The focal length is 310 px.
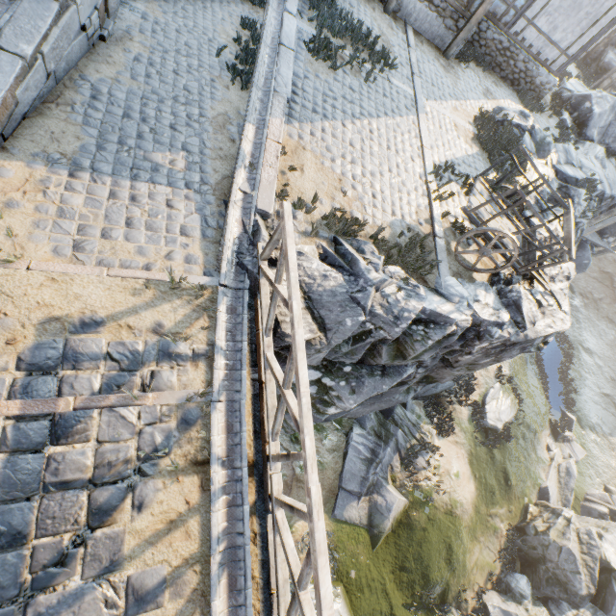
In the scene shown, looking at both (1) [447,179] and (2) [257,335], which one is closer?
(2) [257,335]

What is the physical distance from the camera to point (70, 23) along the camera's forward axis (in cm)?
497

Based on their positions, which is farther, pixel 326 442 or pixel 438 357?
pixel 326 442

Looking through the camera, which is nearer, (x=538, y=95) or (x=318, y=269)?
(x=318, y=269)

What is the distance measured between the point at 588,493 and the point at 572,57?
24.2m

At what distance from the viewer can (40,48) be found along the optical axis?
4.46m

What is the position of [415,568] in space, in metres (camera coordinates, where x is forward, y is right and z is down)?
(11.52, 4.02, 9.74)

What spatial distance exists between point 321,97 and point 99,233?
18.8 ft

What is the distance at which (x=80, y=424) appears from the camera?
10.2ft

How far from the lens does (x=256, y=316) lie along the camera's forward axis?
4301mm

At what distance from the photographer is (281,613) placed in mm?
3051

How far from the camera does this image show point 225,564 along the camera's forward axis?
3.20 meters

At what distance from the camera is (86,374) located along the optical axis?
10.7 feet

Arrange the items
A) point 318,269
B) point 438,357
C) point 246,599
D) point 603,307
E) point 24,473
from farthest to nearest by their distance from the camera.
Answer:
point 603,307 → point 438,357 → point 318,269 → point 246,599 → point 24,473

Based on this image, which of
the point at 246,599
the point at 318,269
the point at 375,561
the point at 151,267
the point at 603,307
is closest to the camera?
the point at 246,599

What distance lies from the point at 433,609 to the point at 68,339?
15.8 m

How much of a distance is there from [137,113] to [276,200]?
9.65 feet

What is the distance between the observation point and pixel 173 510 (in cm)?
319

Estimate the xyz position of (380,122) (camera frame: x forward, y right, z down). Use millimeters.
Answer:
(7691, 1815, -4627)

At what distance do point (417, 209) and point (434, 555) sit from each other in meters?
13.0

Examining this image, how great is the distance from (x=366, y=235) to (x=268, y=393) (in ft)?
12.2

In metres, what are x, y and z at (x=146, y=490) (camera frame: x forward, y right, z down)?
(3.15, -1.65, 1.87)

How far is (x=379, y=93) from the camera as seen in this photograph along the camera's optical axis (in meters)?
8.16
